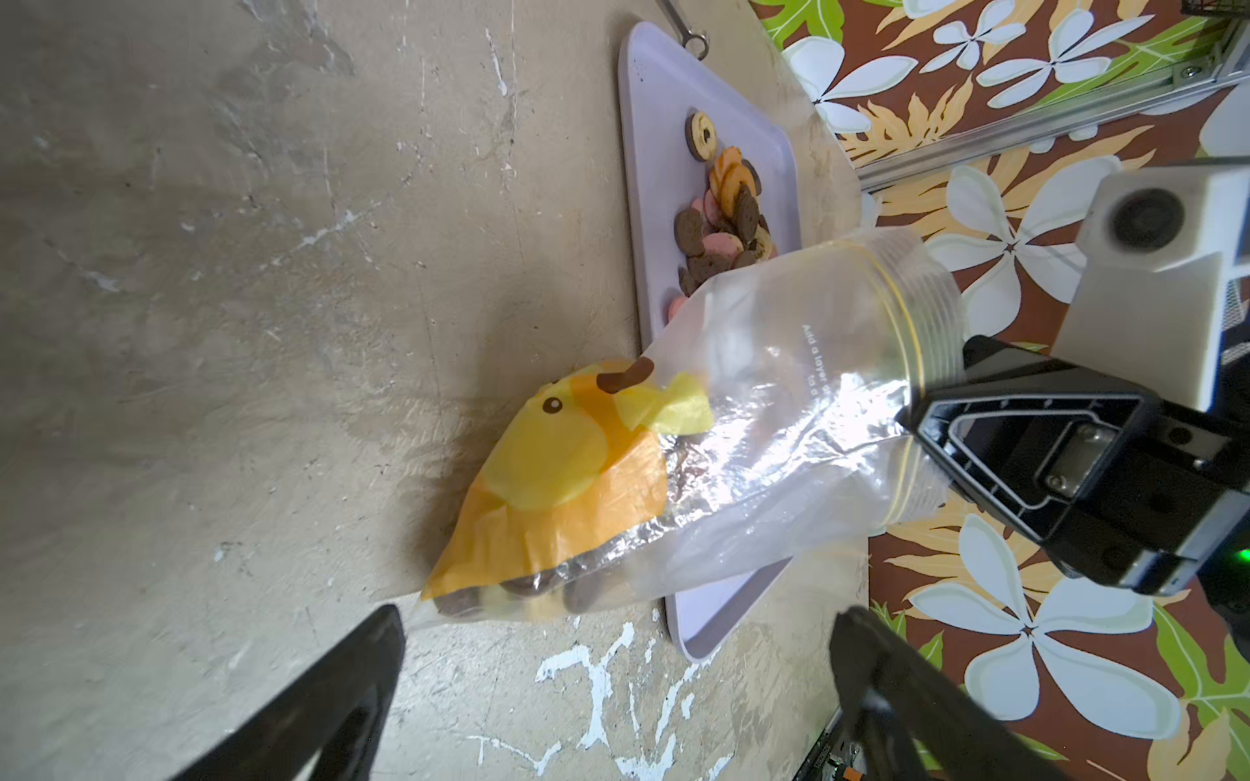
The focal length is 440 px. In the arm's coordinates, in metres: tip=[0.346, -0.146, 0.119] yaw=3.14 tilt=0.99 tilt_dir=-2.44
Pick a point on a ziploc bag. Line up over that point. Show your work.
Ziploc bag: pixel (670, 470)
Going straight down, the gripper lands at: (435, 561)
Gap right in the image ~ 0.057 m
Gap up in the image ~ 0.028 m
Image right, in the arm's axes = (cos(yaw), sin(yaw)) = (cos(3.14), sin(3.14)) = (-1.000, 0.002)
Image up, in the arm's axes = (-sin(yaw), cos(yaw)) = (-0.002, -1.000)
Move = gap right * image right + gap up * image up = 0.057 * (-1.000, 0.002) + 0.028 * (-0.002, -1.000) = (-0.057, -0.028) m
New position = tip + move = (0.346, -0.146) + (-0.057, -0.028) = (0.289, -0.174) m
Length of the move = sqrt((-0.057)**2 + (-0.028)**2) = 0.064 m
Lined up to begin with (within 0.02 m)? 0.064 >= 0.02, so no
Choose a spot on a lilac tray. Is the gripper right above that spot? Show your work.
Lilac tray: pixel (670, 88)
Going straight down, the gripper lands at: (435, 561)
Gap right in the image ~ 0.158 m
Gap up in the image ~ 0.261 m
Image right, in the arm's axes = (cos(yaw), sin(yaw)) = (cos(3.14), sin(3.14)) = (-1.000, 0.002)
Image up, in the arm's axes = (-sin(yaw), cos(yaw)) = (-0.002, -1.000)
Move = gap right * image right + gap up * image up = 0.158 * (-1.000, 0.002) + 0.261 * (-0.002, -1.000) = (-0.159, -0.261) m
New position = tip + move = (0.346, -0.146) + (-0.159, -0.261) = (0.187, -0.407) m
Length of the move = sqrt((-0.159)**2 + (-0.261)**2) = 0.306 m
Lined up (within 0.02 m)? 0.306 >= 0.02, so no
